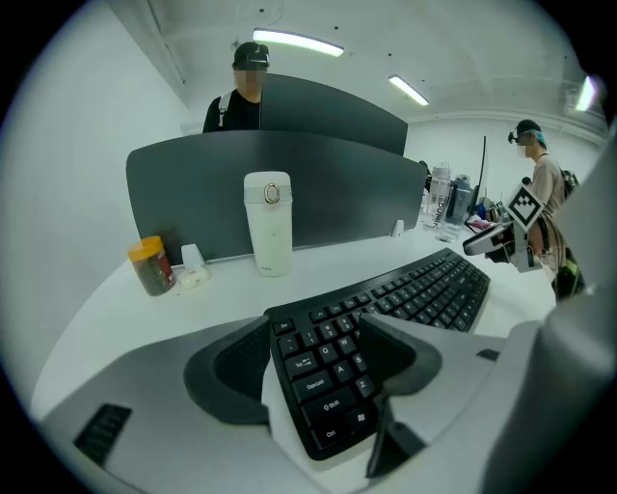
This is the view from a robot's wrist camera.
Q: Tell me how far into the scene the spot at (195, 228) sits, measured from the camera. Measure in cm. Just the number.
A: 23.0
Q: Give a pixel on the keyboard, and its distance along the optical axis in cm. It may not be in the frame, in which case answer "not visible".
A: (424, 288), 17.1 cm
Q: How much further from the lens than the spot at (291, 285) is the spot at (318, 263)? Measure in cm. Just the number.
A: 5.9
